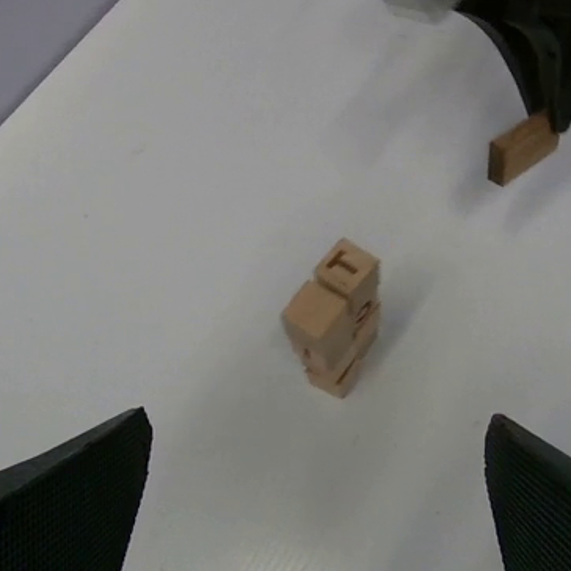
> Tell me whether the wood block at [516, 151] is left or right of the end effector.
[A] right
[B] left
A
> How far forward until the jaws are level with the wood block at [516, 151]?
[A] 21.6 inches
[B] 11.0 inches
B
